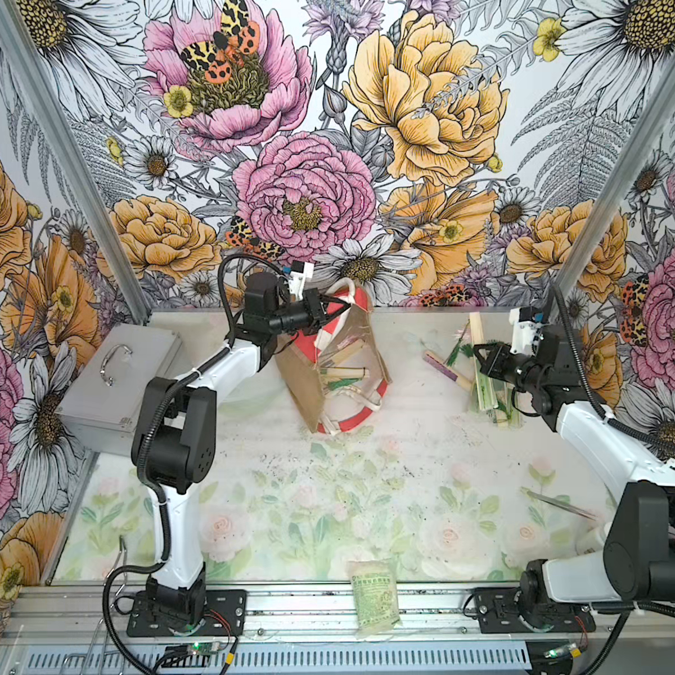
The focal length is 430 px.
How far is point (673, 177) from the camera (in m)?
0.83
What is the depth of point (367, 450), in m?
0.95
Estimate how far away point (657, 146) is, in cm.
87.2
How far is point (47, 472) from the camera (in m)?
0.86
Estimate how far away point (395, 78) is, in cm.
82.8
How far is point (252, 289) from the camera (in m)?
0.75
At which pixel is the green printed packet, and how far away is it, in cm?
(375, 581), 76.3 cm
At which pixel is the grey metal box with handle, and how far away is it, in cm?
(100, 408), 85.9 cm
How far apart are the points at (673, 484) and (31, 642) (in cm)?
98.1
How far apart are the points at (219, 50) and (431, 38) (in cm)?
38.9
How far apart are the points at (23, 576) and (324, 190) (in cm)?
98.4
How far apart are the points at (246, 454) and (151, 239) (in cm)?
59.4
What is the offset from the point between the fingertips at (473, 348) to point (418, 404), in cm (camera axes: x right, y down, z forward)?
-8.0, 13.7, 16.0
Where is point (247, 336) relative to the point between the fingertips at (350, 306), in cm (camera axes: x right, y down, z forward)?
-18.6, 6.6, -13.2
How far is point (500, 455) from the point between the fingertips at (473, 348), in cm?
26.2
